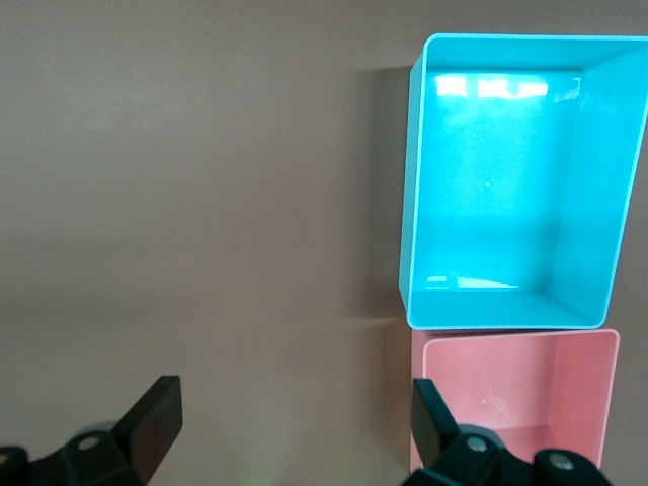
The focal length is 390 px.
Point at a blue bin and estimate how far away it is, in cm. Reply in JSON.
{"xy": [524, 124], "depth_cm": 50.4}
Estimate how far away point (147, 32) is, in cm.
45.9
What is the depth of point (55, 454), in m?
0.10
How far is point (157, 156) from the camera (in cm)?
49.4
